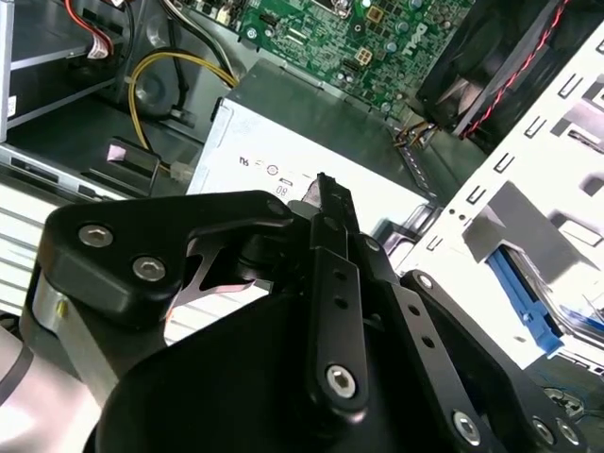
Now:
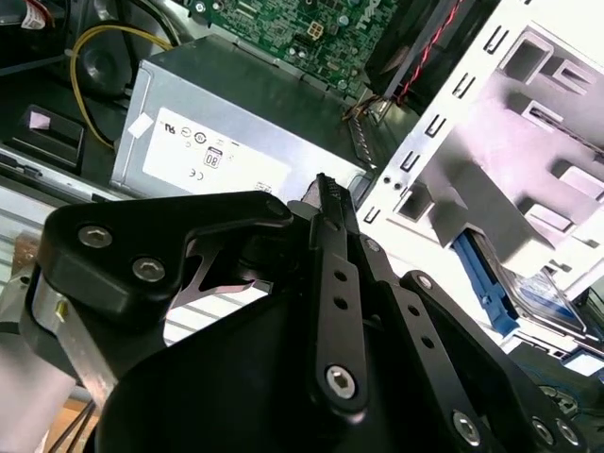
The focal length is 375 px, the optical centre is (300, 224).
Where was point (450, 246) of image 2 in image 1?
[485, 262]
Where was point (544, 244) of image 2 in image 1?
[591, 267]
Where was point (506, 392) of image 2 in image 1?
on the gripper
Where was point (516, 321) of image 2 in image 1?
[560, 339]
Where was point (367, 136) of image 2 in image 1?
[417, 161]
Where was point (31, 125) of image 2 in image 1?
[109, 158]
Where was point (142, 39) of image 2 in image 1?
[193, 63]
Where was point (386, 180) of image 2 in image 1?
[451, 211]
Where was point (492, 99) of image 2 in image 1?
hidden
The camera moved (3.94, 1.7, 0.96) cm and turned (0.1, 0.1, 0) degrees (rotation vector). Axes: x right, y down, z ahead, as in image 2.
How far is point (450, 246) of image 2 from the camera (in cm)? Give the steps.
Match in image 1: (485, 262)
Lens distortion: small
Corrected for the turn = (485, 262) rotated by (-0.1, -0.1, 0) degrees = (484, 263)
Disparity in x = 484 - 450 = 34 px
Pixels from centre = 484 - 300 = 184 px
Depth = (focal length * move right - pixels from centre * move ahead) / disparity = (375 * 3.94 - 184 * 0.96) / 34 = (1477.5 - 176.64) / 34 = 1300.86 / 34 = 38.3 cm
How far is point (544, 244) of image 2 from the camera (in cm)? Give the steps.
Match in image 1: (591, 267)
Lens distortion: small
Corrected for the turn = (591, 267) rotated by (-0.1, -0.1, 0) degrees = (590, 268)
Disparity in x = 590 - 544 = 46 px
Pixels from centre = 590 - 300 = 290 px
Depth = (focal length * move right - pixels from centre * move ahead) / disparity = (375 * 3.94 - 290 * 0.96) / 46 = (1477.5 - 278.4) / 46 = 1199.1 / 46 = 26.1 cm
